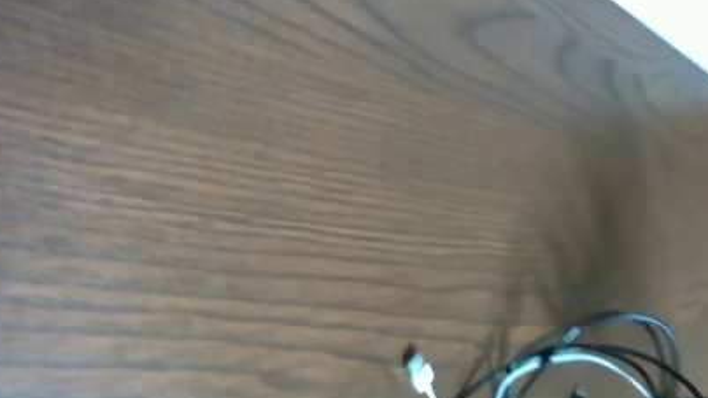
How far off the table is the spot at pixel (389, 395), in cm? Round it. Its height is 0 cm.
